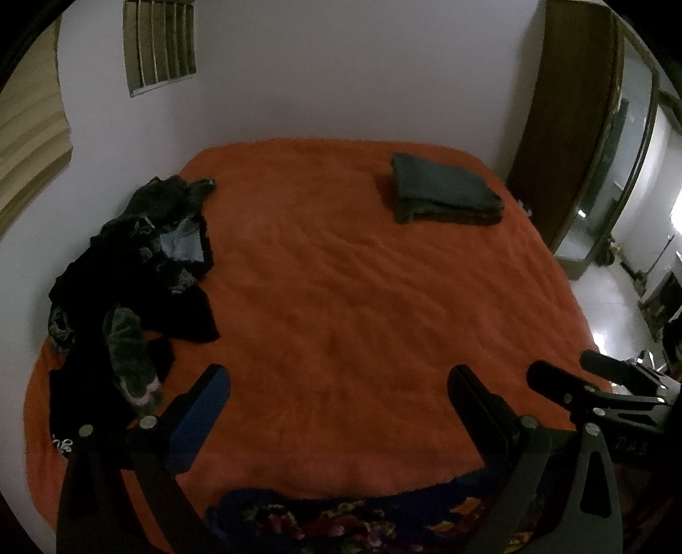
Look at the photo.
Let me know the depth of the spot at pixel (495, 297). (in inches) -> 21.4 inches.
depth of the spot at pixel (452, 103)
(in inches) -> 40.2 inches.
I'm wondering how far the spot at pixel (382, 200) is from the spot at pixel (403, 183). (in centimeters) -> 8.5 centimeters.
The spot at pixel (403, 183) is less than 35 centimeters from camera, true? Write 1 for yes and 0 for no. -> 0
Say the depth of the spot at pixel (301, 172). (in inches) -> 33.6 inches.
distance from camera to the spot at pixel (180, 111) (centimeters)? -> 84.7 centimeters.
